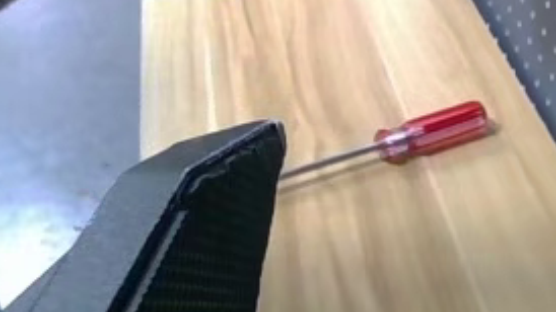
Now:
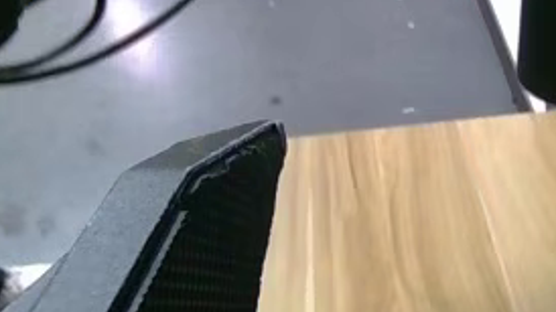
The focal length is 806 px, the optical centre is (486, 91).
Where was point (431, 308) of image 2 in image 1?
[332, 131]
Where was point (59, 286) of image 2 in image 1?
on the gripper
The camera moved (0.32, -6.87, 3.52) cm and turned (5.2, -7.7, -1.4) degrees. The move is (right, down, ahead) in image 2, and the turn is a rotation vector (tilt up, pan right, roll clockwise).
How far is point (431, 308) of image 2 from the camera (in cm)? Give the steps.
Match in image 1: (332, 131)
Lens distortion: small
Without the rotation = (332, 131) rotated by (-5.2, 7.7, 1.4) degrees = (440, 201)
Parallax in y = 201 − 308 = -107 px
Pixels from centre = 201 − 91 = 110 px
Depth = (focal length × move down − pixels from centre × move ahead) / parallax = (806 × (-6.87) − 110 × 3.52) / (-107) = (-5537.22 − 387.2) / (-107) = -5924.42 / (-107) = 55.4 cm
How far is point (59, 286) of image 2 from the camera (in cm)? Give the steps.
Match in image 1: it moves with the camera, so can't triangulate
Depth by eye ≈ 6.5 cm
